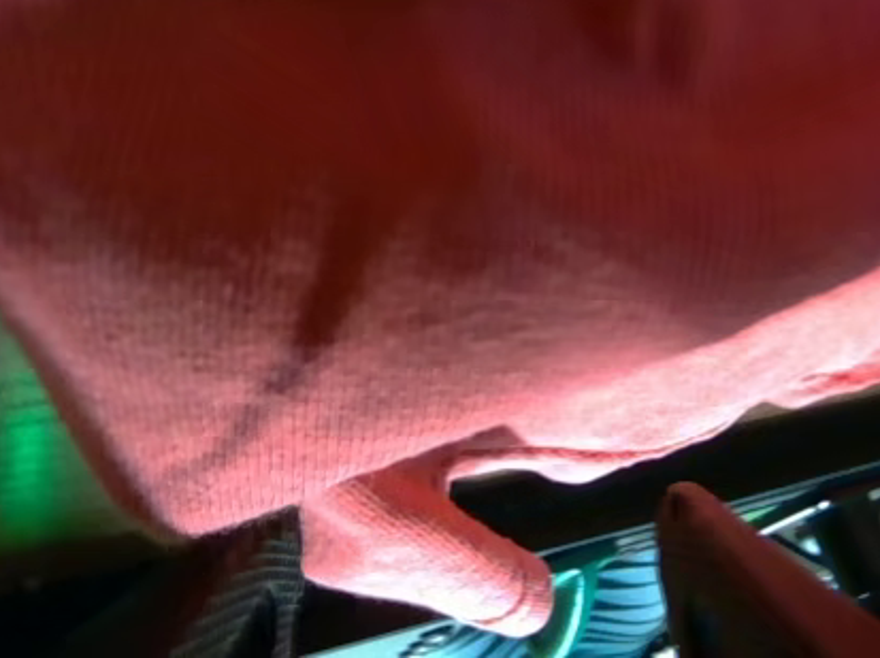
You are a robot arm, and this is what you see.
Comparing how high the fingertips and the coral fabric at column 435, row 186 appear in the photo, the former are lower.
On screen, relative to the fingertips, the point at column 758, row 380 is higher.
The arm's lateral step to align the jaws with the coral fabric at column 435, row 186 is 0.3 cm to the left.
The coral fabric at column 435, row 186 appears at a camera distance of 5.8 cm.
